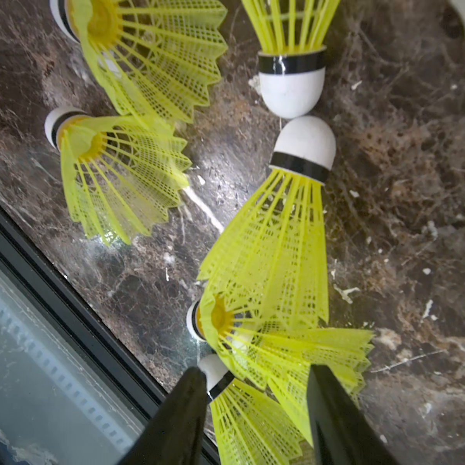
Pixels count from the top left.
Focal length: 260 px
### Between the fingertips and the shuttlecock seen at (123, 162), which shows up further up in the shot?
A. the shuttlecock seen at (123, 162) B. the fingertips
A.

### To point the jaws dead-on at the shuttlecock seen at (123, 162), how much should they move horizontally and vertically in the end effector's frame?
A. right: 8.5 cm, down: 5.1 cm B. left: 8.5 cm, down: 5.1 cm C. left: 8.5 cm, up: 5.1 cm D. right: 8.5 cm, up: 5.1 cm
C.

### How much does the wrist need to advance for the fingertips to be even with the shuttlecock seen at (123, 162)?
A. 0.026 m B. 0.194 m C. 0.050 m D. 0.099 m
D.

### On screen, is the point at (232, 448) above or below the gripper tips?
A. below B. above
A.

